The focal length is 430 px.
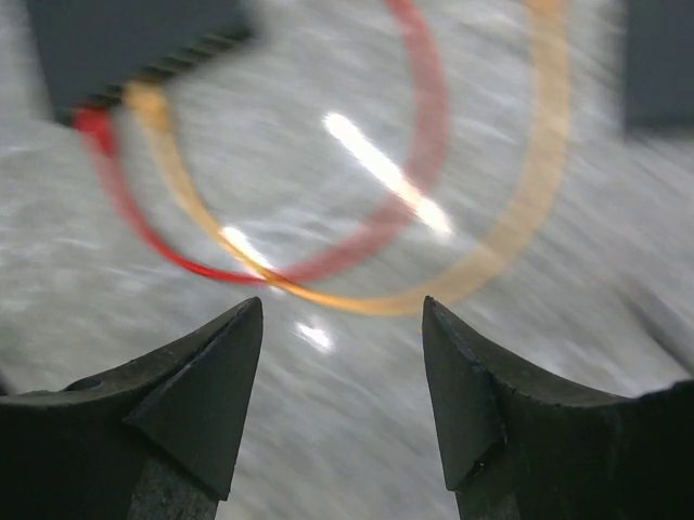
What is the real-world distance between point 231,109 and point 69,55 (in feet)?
0.387

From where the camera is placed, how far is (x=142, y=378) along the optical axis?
81mm

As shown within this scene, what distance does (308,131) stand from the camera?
0.277 metres

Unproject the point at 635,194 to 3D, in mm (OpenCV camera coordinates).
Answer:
(157, -36, 237)

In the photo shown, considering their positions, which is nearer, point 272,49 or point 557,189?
point 557,189

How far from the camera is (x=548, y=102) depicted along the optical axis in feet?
0.817

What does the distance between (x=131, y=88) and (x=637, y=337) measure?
34.8cm

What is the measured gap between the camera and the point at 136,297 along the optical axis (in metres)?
0.294

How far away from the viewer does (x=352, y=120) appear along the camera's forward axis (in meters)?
0.271

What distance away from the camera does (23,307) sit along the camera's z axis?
0.312 metres

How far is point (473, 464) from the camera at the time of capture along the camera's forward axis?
0.277 feet

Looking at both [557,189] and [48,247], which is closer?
[557,189]

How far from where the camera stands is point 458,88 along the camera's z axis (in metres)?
0.260

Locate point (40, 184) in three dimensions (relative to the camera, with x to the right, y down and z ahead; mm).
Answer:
(-235, -55, 315)

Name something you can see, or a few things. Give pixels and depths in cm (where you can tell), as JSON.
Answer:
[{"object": "switch", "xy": [129, 43], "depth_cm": 28.0}, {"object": "orange cable", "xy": [510, 238]}, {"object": "red cable", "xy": [422, 130]}]

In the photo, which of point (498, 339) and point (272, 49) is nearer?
point (498, 339)

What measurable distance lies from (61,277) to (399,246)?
0.246 m

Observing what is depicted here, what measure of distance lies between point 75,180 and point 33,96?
7.9 cm
